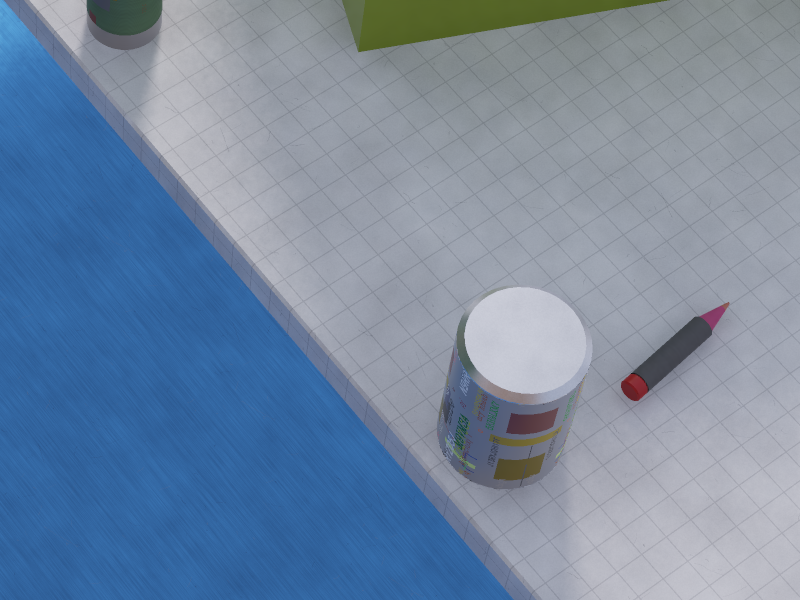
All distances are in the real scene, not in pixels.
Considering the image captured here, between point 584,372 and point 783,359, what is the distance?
18.9cm

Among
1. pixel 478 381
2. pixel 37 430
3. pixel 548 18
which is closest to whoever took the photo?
pixel 478 381

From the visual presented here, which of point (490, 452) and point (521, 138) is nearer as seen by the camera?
point (490, 452)

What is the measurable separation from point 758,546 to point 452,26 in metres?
0.382

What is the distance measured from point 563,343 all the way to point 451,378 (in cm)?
6.7

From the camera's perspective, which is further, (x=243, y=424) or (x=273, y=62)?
(x=243, y=424)

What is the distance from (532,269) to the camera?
5.398 feet

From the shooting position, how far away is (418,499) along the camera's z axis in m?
2.254

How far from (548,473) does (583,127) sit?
0.798ft

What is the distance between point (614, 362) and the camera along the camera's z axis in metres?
1.618

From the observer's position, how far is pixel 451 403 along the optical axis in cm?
152.7

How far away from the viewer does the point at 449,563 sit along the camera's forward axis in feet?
7.307

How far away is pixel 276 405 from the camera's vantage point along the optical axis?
2285 mm

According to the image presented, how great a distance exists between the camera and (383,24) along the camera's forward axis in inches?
66.73

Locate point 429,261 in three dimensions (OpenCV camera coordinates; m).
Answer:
(0.017, -0.023, 1.642)

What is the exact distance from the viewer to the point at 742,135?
1709 mm

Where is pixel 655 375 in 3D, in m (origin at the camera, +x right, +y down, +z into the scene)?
(0.147, 0.043, 1.601)

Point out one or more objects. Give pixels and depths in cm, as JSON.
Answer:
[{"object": "marker", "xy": [671, 354], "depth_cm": 160.8}]
